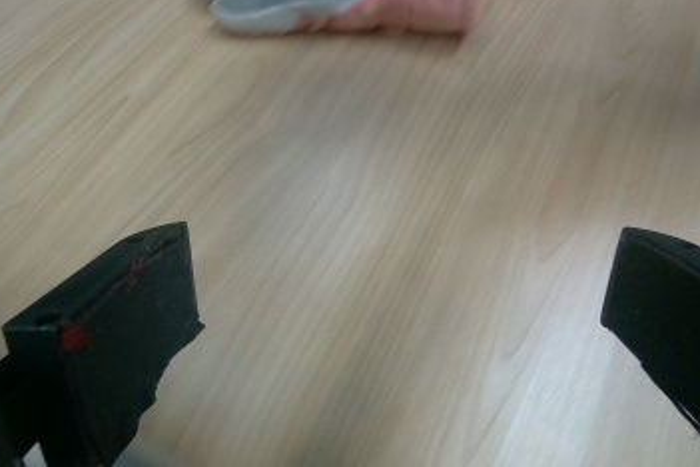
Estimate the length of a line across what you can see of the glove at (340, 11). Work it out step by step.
Real size ≈ 17.9 cm
Edges: (212, 11), (473, 11)
Size in pixels = 473 - 212 = 261 px
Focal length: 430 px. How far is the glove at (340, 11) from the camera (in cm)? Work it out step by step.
Depth = focal length × real size / size in pixels = 430 × 17.9 / 261 = 29.5 cm
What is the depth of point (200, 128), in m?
0.276
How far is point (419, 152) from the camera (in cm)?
26.7
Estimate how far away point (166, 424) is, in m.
0.199
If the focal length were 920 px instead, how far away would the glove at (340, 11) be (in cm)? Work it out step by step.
Depth = focal length × real size / size in pixels = 920 × 17.9 / 261 = 63.1 cm
